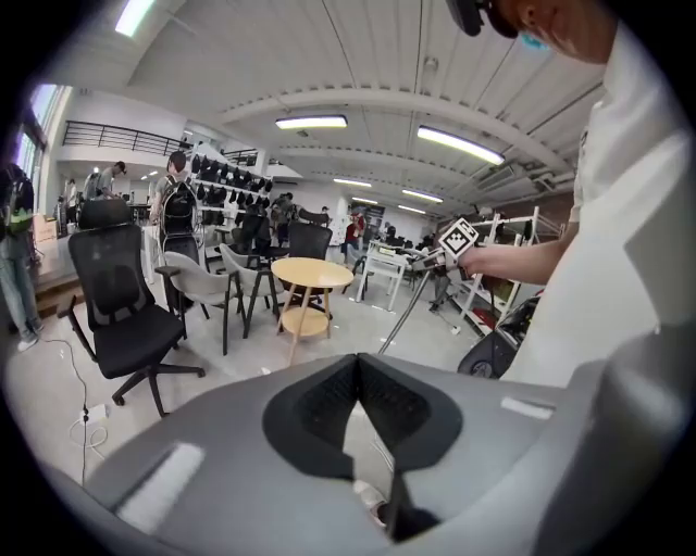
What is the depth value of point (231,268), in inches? Approximately 41.3in.
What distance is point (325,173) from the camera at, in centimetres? Approximately 463.8cm.
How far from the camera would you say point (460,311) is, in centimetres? Approximately 299.5cm.
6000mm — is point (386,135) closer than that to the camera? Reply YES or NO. YES.
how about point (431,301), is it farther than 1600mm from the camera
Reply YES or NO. YES.
